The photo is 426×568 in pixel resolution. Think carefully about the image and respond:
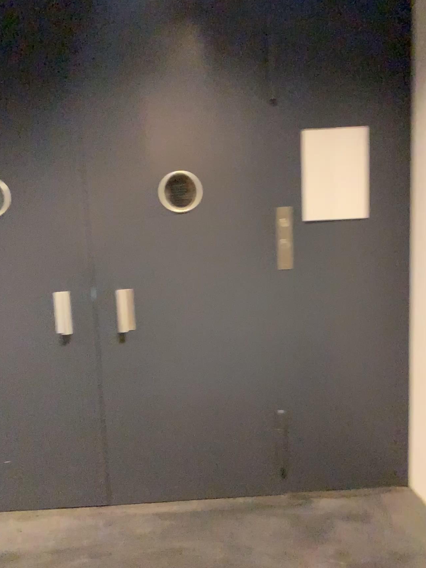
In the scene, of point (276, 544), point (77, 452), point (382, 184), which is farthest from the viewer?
point (77, 452)

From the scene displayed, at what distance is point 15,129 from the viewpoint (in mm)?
2267

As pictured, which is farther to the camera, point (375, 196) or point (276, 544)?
point (375, 196)

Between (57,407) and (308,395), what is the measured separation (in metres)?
1.18

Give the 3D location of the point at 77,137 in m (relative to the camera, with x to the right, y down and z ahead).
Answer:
(-0.58, -0.63, 2.28)

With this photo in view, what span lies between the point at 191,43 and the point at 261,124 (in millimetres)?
442

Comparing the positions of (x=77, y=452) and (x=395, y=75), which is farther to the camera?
(x=77, y=452)

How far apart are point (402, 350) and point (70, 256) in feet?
5.24

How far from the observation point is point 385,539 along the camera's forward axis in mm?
2124

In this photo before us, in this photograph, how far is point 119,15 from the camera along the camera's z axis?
86.6 inches

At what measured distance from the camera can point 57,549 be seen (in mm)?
2261

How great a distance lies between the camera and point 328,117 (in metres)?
2.28

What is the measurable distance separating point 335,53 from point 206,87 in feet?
1.85

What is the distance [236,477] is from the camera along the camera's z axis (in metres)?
2.56

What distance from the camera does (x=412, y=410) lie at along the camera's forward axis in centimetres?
249

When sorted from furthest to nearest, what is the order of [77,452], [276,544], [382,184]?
[77,452] > [382,184] > [276,544]

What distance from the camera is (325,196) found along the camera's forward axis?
7.69 feet

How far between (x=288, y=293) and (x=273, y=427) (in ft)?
2.14

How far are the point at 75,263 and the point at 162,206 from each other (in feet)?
1.52

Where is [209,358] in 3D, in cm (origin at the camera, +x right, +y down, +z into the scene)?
(-2, 34, 246)

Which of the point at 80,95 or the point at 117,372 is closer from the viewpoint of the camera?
the point at 80,95

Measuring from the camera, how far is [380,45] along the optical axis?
7.31 feet

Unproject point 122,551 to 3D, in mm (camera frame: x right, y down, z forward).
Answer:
(-381, 1126, 2222)
